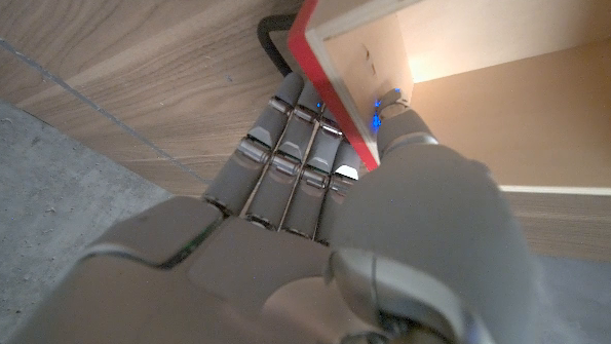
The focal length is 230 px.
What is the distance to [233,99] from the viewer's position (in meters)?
0.266

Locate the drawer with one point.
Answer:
(469, 88)

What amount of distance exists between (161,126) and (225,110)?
0.144m

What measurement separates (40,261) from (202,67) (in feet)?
1.790

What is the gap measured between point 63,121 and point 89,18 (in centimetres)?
33.3

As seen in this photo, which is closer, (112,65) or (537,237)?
(112,65)

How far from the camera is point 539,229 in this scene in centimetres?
33.9

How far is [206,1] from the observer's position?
179 millimetres

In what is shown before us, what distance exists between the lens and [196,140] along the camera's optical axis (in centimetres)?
37.1

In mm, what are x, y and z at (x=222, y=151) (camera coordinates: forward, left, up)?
(383, 138, 31)

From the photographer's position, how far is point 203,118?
31.4cm

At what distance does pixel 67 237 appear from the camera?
492 mm

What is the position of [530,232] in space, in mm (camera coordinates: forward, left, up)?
(354, -357, -89)

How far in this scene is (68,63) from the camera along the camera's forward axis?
0.287 meters

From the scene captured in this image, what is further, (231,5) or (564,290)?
(564,290)

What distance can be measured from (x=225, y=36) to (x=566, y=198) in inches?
16.05

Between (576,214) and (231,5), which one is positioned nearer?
(231,5)

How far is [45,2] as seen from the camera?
0.219 m
